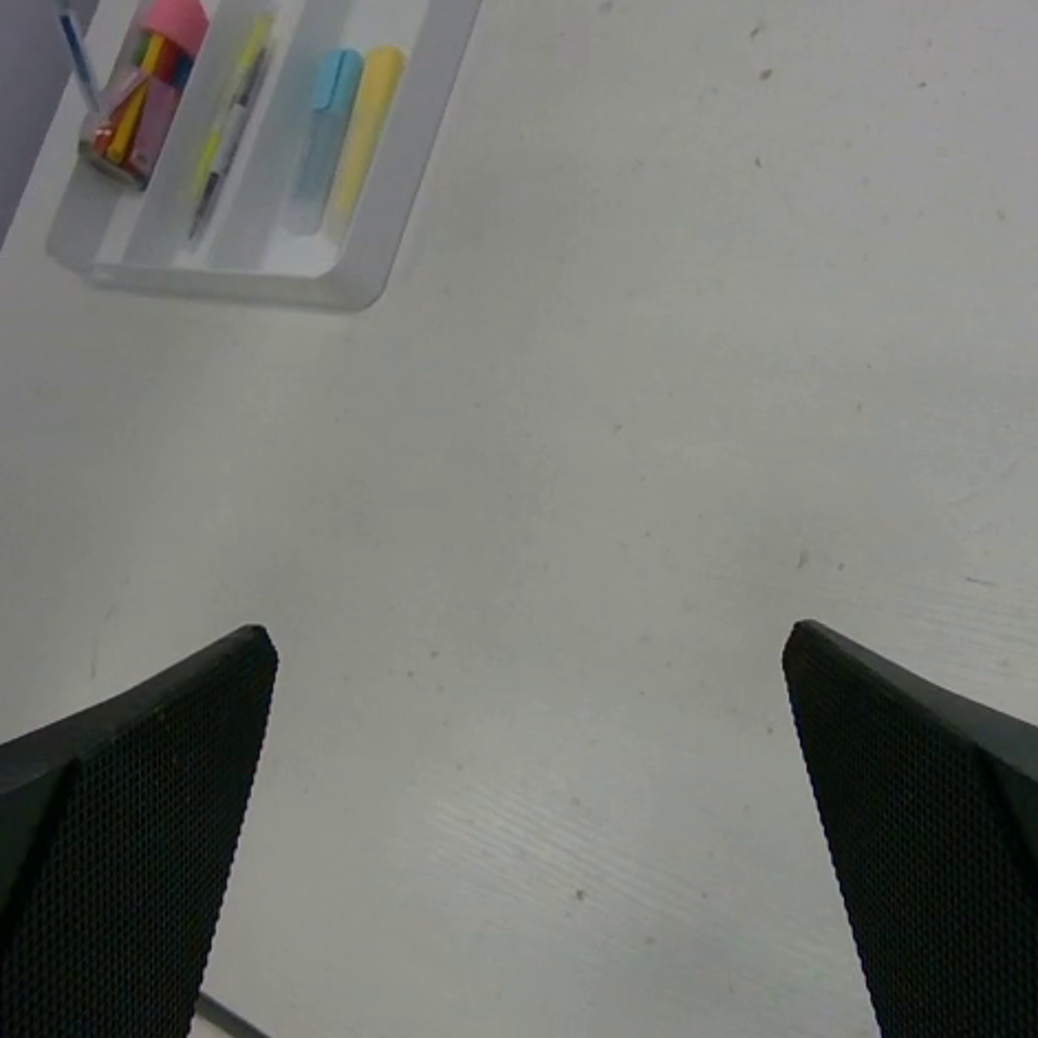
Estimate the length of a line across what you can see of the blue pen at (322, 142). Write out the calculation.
Physical size: about 11.2 cm
Edges: (300, 232), (345, 50)
Size in the image = sqrt((345 - 300)^2 + (232 - 50)^2) = 187 px
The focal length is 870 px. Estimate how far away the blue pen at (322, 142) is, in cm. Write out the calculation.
Depth = focal length * physical size / size in the image = 870 * 11.2 / 187 = 52.1 cm
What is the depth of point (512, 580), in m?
0.393
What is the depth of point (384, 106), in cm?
48.6
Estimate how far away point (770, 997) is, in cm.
30.8
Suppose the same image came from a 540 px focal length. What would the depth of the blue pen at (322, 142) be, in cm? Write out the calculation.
Depth = focal length * physical size / size in the image = 540 * 11.2 / 187 = 32.3 cm
